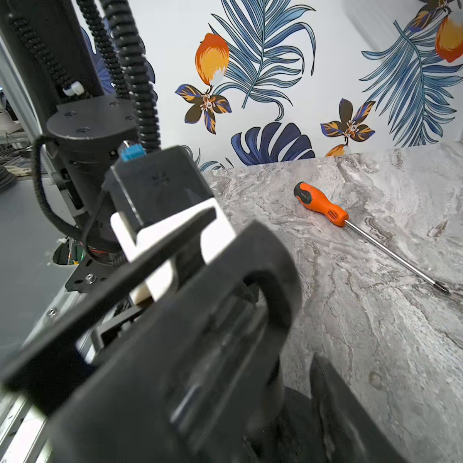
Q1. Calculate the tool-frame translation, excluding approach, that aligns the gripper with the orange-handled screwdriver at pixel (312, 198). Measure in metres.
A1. You'd move 0.093 m right and 0.063 m down.

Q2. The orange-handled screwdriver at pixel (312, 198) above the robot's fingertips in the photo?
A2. Yes.

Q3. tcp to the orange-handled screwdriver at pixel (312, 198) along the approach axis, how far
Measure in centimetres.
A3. 33.6 cm.

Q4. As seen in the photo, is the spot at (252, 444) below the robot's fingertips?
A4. Yes.

